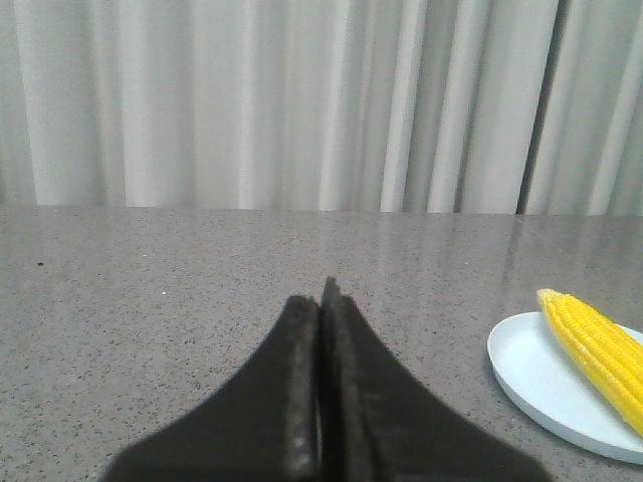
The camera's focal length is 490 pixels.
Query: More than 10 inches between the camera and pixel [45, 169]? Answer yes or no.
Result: yes
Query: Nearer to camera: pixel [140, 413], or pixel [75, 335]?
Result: That would be pixel [140, 413].
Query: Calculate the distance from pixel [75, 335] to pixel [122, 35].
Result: I get 17.3 inches.
